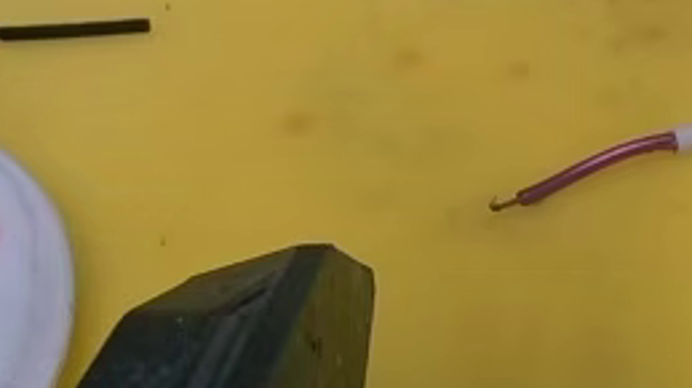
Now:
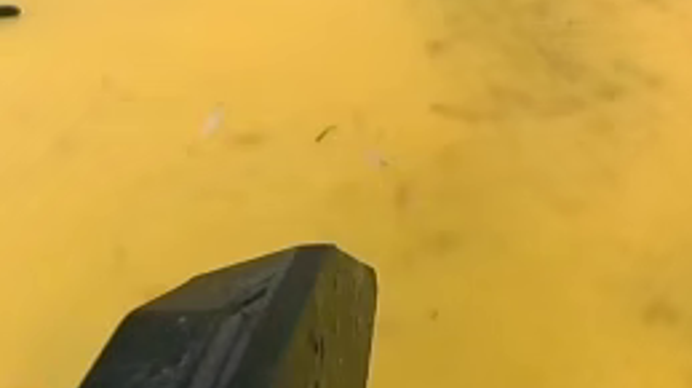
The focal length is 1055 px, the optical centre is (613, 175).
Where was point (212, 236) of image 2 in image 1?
[450, 11]
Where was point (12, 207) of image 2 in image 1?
out of view
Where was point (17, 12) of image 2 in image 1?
out of view
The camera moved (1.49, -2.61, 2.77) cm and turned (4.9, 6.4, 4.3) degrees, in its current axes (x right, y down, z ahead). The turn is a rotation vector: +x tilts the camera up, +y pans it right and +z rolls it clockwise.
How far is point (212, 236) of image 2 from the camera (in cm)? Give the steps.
In image 1: (450, 11)
Lens distortion: small
With the camera's turn undone = (450, 11) rotated by (-4.9, -6.4, -4.3) degrees = (320, 117)
Parallax in y = 117 − 236 = -119 px
Pixels from centre = 117 − 175 = -58 px
Depth = (focal length × move down − pixels from centre × move ahead) / parallax = (1055 × (-2.61) − (-58) × 2.77) / (-119) = (-2753.55 − (-160.66)) / (-119) = -2592.89 / (-119) = 21.8 cm
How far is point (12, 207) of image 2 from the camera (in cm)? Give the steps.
In image 1: out of view, so can't triangulate
Depth by eye ≈ 21.8 cm
